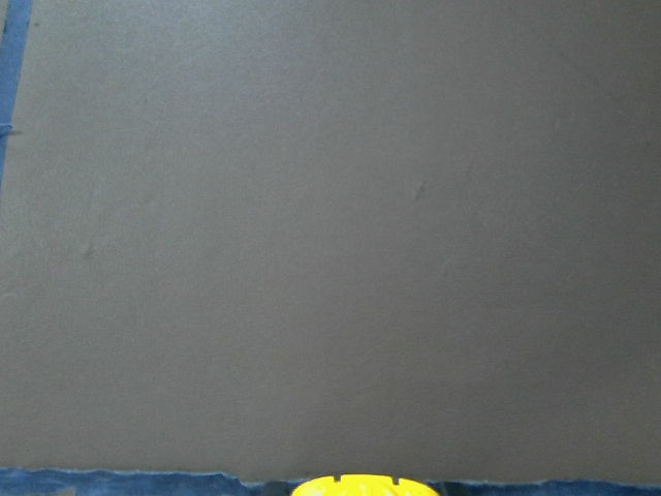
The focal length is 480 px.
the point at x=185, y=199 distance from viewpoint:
7.2 inches
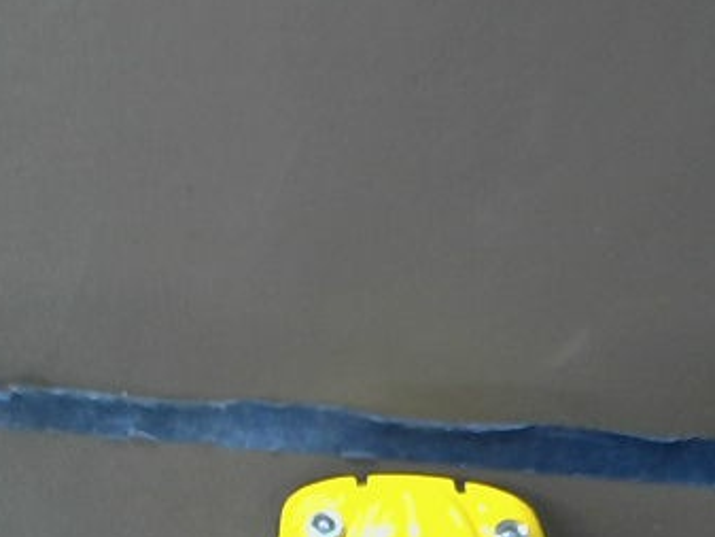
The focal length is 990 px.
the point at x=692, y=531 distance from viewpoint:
7.6 inches
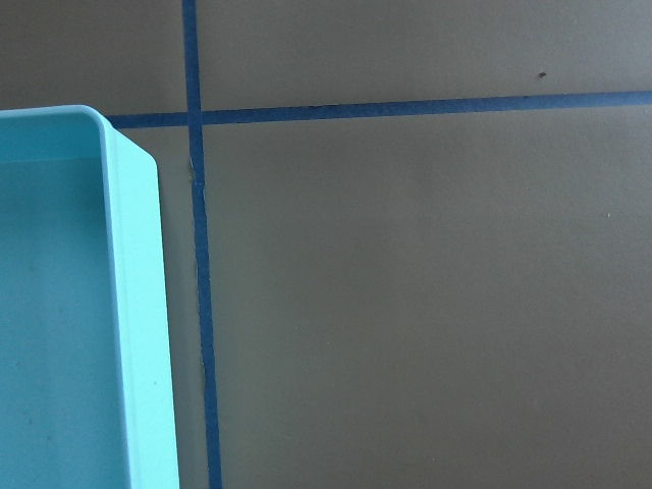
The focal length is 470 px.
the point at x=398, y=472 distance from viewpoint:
14.5 inches
